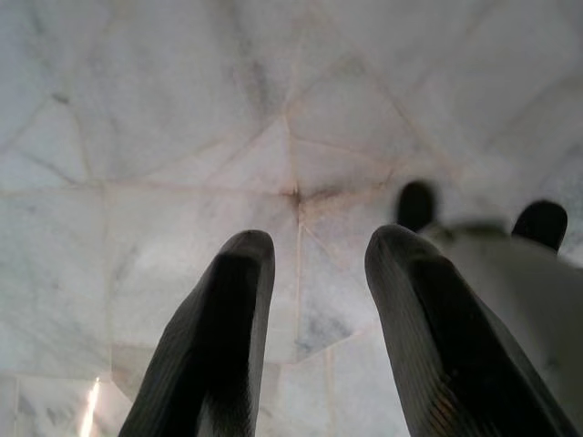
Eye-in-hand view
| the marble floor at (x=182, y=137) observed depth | 660 millimeters |
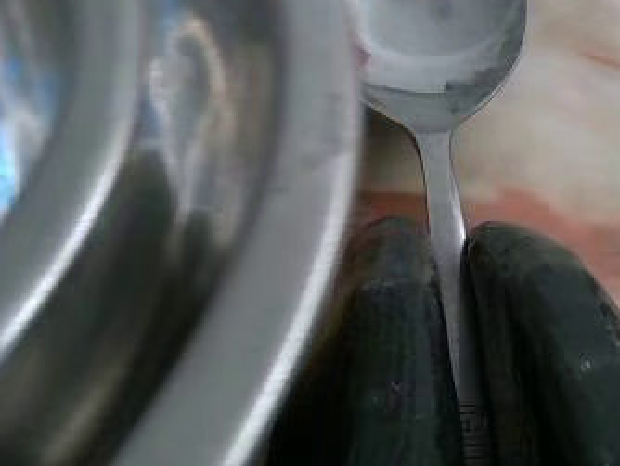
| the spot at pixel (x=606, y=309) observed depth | 70 millimeters |
